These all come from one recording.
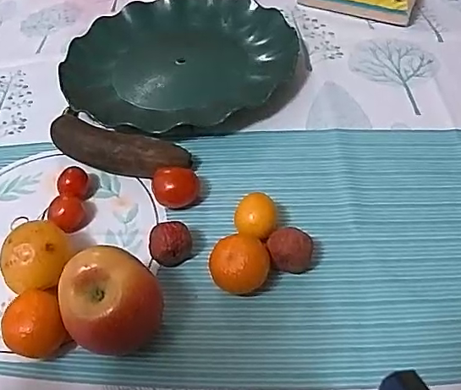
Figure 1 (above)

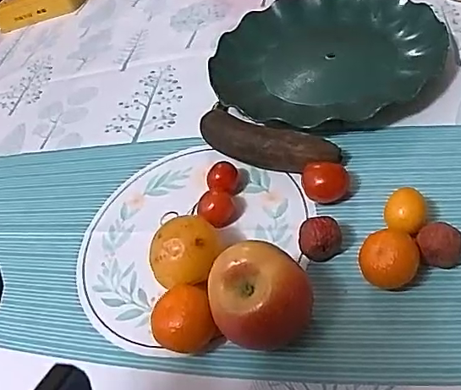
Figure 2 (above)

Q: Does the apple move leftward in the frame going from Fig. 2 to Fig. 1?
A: yes
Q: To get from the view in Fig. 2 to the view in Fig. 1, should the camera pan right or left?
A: right
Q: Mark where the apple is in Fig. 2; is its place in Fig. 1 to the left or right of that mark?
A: left
